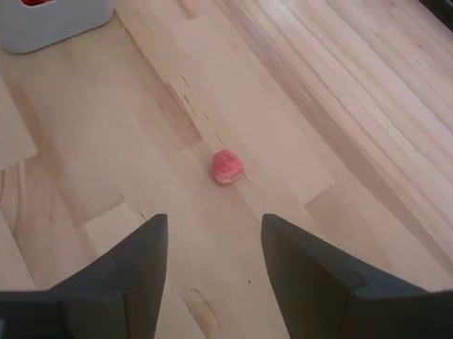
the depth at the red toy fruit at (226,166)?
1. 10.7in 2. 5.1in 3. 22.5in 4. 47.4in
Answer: 1. 10.7in
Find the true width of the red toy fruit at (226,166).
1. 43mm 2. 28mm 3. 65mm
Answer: 2. 28mm
